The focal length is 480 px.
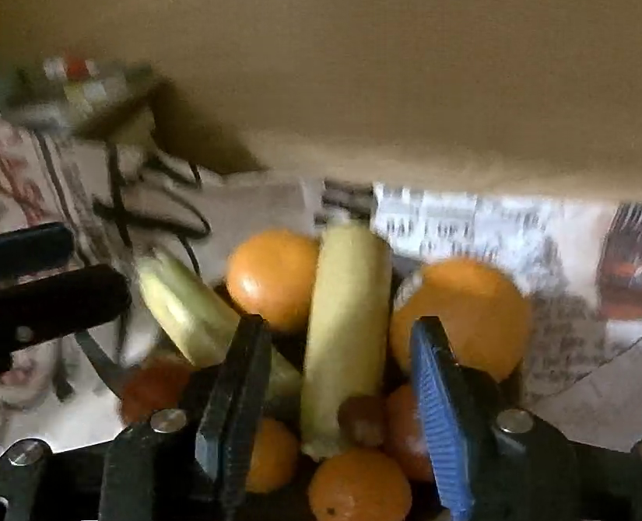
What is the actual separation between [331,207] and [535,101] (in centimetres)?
15.3

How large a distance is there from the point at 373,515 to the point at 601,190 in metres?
0.242

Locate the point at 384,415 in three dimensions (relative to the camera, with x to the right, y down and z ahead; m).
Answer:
(0.024, 0.060, 0.177)

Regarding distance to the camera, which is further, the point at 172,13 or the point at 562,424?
the point at 172,13

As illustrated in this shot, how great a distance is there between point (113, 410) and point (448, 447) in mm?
228

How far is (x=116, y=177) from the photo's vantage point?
0.292m

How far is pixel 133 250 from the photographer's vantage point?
0.340 metres

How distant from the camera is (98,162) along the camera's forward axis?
0.932 ft

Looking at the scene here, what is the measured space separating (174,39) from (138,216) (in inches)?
5.30

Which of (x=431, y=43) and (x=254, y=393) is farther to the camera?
(x=431, y=43)

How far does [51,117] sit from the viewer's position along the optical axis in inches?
11.39

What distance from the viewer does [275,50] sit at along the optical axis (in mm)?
299

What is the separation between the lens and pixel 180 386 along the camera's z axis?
0.636 ft

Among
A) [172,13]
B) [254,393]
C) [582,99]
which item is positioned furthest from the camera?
[172,13]

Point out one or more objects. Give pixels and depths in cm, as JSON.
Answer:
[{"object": "bananas", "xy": [347, 322], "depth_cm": 21.4}]

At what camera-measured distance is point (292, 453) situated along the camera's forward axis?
0.189 m

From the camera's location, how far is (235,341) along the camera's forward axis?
0.111 metres

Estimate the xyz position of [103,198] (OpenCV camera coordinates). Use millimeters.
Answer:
(-147, -39, 299)
